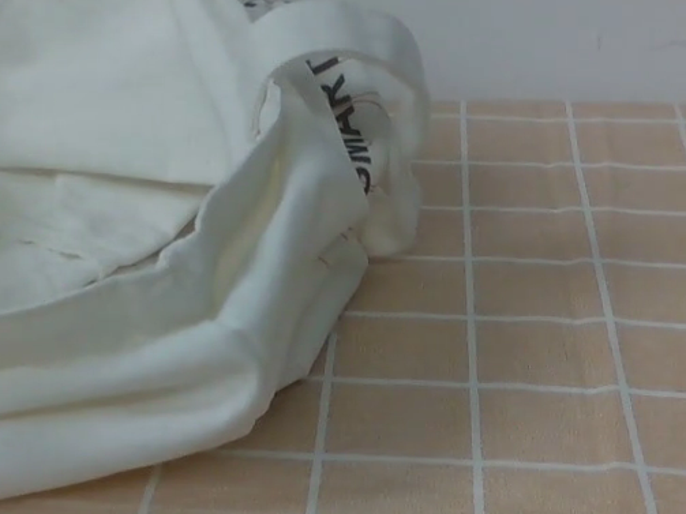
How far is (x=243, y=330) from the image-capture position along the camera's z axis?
1.056ft

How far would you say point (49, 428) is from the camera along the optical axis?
0.333m

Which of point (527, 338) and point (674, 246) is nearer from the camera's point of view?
point (527, 338)

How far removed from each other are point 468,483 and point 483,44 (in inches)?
10.83

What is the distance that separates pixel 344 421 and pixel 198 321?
0.087 metres

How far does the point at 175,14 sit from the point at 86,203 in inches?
3.35

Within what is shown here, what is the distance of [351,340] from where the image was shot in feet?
1.417

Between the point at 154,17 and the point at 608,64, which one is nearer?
the point at 154,17

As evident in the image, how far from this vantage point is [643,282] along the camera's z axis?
1.520ft

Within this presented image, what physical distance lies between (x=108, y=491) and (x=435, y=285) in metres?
0.155

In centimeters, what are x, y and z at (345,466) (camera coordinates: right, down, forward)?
(0.1, 6.4, 37.5)

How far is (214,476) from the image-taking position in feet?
1.214

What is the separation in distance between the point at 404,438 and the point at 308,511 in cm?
4.5

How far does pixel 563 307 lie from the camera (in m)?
0.449

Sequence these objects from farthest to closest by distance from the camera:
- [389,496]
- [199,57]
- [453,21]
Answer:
[453,21] > [199,57] > [389,496]

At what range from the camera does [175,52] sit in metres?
0.457

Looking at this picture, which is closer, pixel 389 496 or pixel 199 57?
pixel 389 496

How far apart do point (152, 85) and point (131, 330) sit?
172 mm

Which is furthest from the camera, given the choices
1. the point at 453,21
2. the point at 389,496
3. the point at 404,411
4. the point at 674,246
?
the point at 453,21

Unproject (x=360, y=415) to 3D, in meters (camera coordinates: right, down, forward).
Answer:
(0.006, 0.051, 0.396)

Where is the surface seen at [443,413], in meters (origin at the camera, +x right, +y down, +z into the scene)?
(0.032, 0.051, 0.398)

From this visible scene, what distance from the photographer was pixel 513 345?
1.408 ft

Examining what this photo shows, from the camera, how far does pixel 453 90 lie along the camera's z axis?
0.599 m
